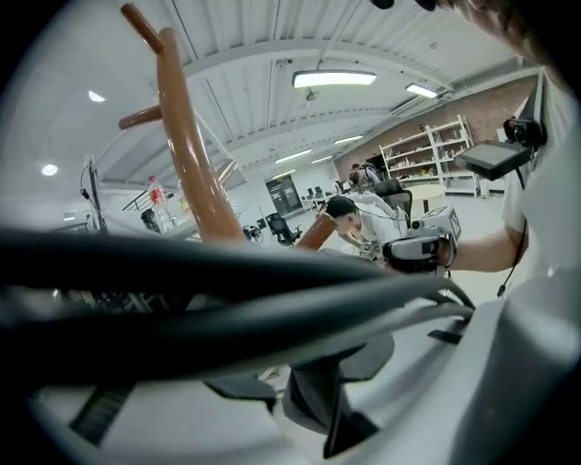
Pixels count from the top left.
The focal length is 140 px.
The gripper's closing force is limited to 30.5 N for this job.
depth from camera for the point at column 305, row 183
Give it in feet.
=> Approximately 12.5 ft
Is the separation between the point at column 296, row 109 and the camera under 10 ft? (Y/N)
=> Y
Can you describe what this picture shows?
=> A wide-angle view of a bright workshop-like room, with dark cables across the front, a brown branched stand, a person's arm at the right, and people, chairs and shelves farther back.
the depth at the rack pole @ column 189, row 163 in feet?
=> Approximately 0.3 ft
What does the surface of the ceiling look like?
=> The ceiling is pale with long parallel ridges running along it.
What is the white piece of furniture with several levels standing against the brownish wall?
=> A shelving unit
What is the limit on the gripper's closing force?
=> 30.5 N
